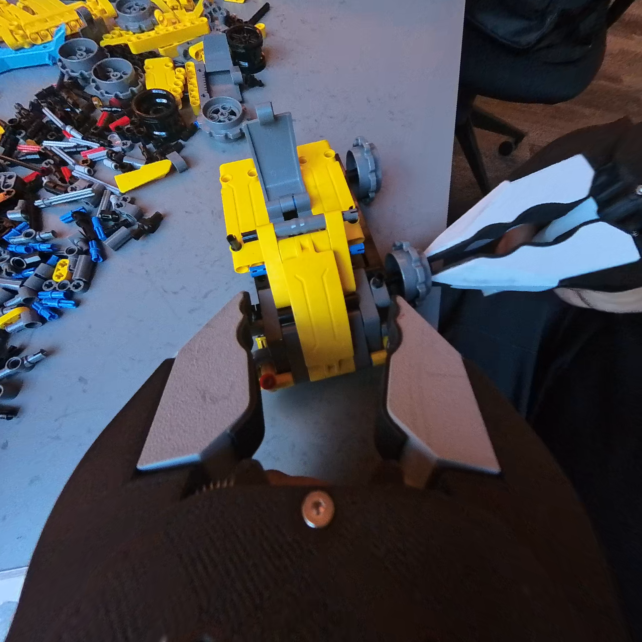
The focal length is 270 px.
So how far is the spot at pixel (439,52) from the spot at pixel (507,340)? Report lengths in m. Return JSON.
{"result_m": 0.289}
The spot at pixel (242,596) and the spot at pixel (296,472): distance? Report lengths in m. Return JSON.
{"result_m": 0.104}
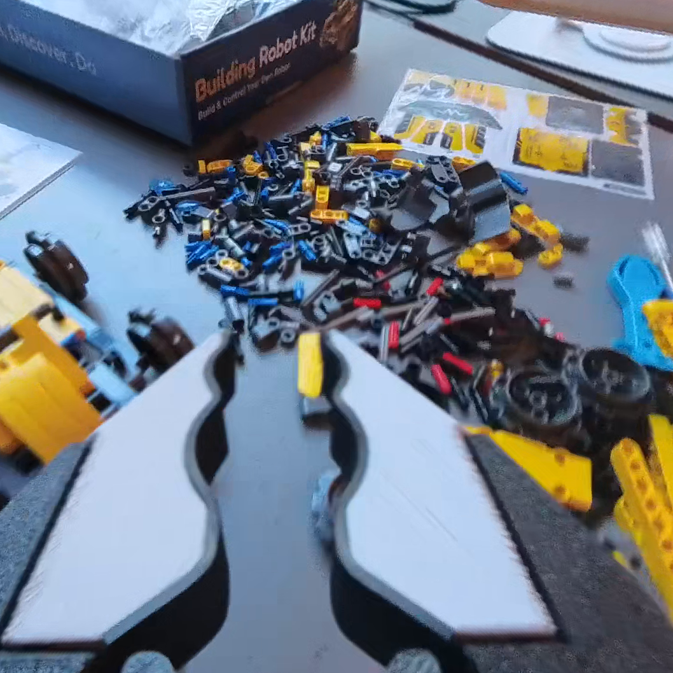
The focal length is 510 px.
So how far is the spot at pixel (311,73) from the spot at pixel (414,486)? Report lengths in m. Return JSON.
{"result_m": 0.437}
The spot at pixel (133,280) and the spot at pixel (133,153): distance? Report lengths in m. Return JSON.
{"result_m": 0.129}
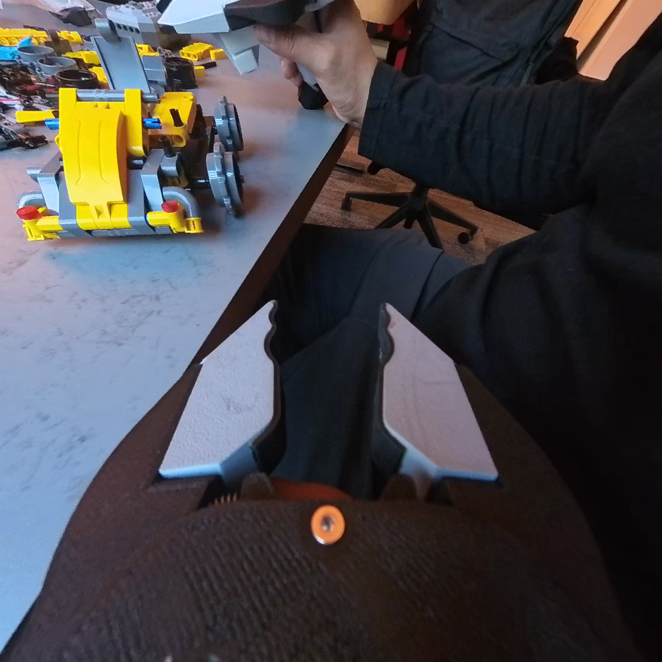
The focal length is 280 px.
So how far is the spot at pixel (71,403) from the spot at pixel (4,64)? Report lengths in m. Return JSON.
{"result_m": 0.419}
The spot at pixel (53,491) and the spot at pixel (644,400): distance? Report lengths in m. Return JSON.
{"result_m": 0.210}
